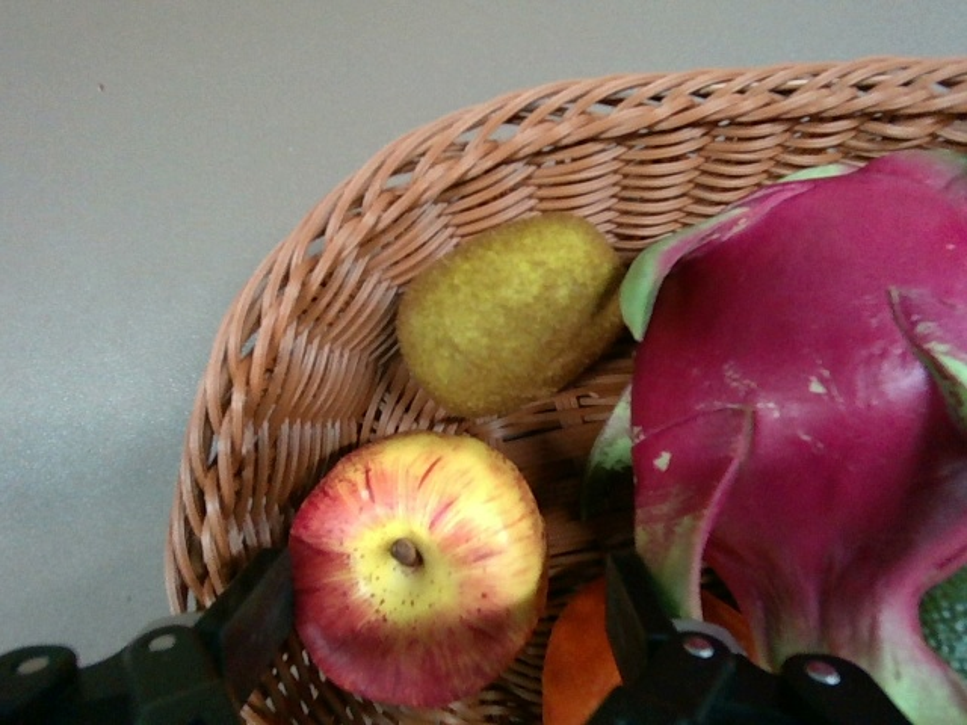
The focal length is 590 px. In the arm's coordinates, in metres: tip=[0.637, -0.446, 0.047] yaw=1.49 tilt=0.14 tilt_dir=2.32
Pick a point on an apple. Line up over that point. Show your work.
Apple: at (414, 568)
Where the gripper would land: (451, 590)
Gap right in the image ≈ -0.010 m
Gap up in the image ≈ 0.012 m
Image right, in the arm's axes = (cos(yaw), sin(yaw)) = (cos(1.49), sin(1.49)) = (0.081, 0.997)
Image up, in the arm's axes = (-sin(yaw), cos(yaw)) = (-0.997, 0.081)
Move = gap right × image right + gap up × image up = -0.010 × (0.081, 0.997) + 0.012 × (-0.997, 0.081) = (-0.013, -0.009) m
New position = tip + move = (0.637, -0.446) + (-0.013, -0.009) = (0.624, -0.455) m
Distance to move = √((-0.013)² + (-0.009)²) = 0.016 m
Lined up before the move (within 0.02 m)? 0.016 < 0.02, so yes
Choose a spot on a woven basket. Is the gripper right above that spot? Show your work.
Woven basket: at (304, 346)
Where the gripper would land: (451, 590)
Gap right in the image ≈ -0.038 m
Gap up in the image ≈ 0.069 m
Image right, in the arm's axes = (cos(yaw), sin(yaw)) = (cos(1.49), sin(1.49)) = (0.081, 0.997)
Image up, in the arm's axes = (-sin(yaw), cos(yaw)) = (-0.997, 0.081)
Move = gap right × image right + gap up × image up = -0.038 × (0.081, 0.997) + 0.069 × (-0.997, 0.081) = (-0.072, -0.032) m
New position = tip + move = (0.637, -0.446) + (-0.072, -0.032) = (0.565, -0.478) m
Distance to move = √((-0.072)² + (-0.032)²) = 0.079 m
Lined up (within 0.02 m)? 0.079 ≥ 0.02, so no
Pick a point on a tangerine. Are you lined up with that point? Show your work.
Tangerine: at (583, 666)
Where the gripper would land: (451, 590)
Gap right in the image ≈ 0.035 m
Gap up in the image ≈ -0.019 m
Image right, in the arm's axes = (cos(yaw), sin(yaw)) = (cos(1.49), sin(1.49)) = (0.081, 0.997)
Image up, in the arm's axes = (-sin(yaw), cos(yaw)) = (-0.997, 0.081)
Move = gap right × image right + gap up × image up = 0.035 × (0.081, 0.997) + (-0.019) × (-0.997, 0.081) = (0.022, 0.033) m
New position = tip + move = (0.637, -0.446) + (0.022, 0.033) = (0.659, -0.413) m
Distance to move = √(0.022² + 0.033²) = 0.040 m
Lined up (within 0.02 m)? 0.040 ≥ 0.02, so no
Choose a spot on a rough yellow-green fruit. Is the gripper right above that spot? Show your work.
Rough yellow-green fruit: at (509, 311)
Where the gripper would land: (451, 590)
Gap right in the image ≈ 0.016 m
Gap up in the image ≈ 0.077 m
Image right, in the arm's axes = (cos(yaw), sin(yaw)) = (cos(1.49), sin(1.49)) = (0.081, 0.997)
Image up, in the arm's axes = (-sin(yaw), cos(yaw)) = (-0.997, 0.081)
Move = gap right × image right + gap up × image up = 0.016 × (0.081, 0.997) + 0.077 × (-0.997, 0.081) = (-0.075, 0.022) m
New position = tip + move = (0.637, -0.446) + (-0.075, 0.022) = (0.562, -0.424) m
Distance to move = √((-0.075)² + 0.022²) = 0.078 m
Lined up (within 0.02 m)? 0.078 ≥ 0.02, so no
